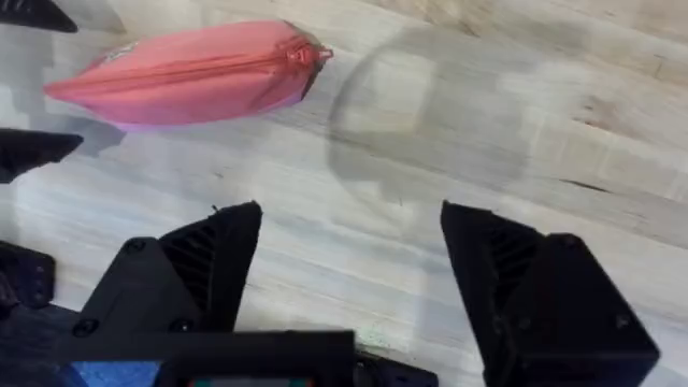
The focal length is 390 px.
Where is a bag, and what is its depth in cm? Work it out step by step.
Location: (184, 73)
Opposite edges: (61, 100), (331, 53)
Size in the image = sqrt((331 - 61)^2 + (100 - 53)^2) = 274 px
True size: about 23.9 cm
Depth = focal length * true size / size in the image = 390 * 23.9 / 274 = 34.0 cm
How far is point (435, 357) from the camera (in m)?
0.482
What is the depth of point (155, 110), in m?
0.332
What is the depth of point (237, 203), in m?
0.444
